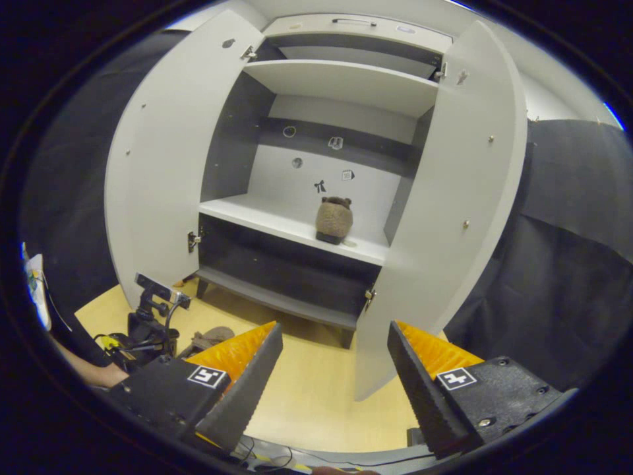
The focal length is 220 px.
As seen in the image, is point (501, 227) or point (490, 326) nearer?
point (501, 227)

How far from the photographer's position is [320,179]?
667 mm

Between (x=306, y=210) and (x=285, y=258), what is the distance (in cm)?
19.4

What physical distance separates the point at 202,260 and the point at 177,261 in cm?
11.9

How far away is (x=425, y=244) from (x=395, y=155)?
0.47 m

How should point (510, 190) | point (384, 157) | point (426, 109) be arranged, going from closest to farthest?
point (510, 190), point (426, 109), point (384, 157)

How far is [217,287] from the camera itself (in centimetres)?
62.9

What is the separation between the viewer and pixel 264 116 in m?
0.62

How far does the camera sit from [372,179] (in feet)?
2.06

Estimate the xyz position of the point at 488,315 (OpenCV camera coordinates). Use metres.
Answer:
(0.887, 0.458, 0.752)

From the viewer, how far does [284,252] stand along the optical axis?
729mm

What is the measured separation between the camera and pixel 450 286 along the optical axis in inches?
6.24

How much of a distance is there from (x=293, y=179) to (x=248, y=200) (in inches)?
6.76

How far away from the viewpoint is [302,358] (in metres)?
0.44

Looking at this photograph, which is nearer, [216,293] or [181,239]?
[181,239]

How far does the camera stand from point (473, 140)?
0.513 feet

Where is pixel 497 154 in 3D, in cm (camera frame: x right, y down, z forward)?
(15.1, -8.3, 11.6)

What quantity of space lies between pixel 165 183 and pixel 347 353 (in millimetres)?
624

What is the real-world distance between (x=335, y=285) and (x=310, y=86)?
2.282 feet

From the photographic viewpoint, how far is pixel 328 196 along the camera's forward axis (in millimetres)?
679

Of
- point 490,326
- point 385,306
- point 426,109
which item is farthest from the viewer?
point 490,326

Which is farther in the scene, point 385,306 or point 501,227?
point 385,306

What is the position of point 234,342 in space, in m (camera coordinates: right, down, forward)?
(-0.052, 0.072, 0.108)
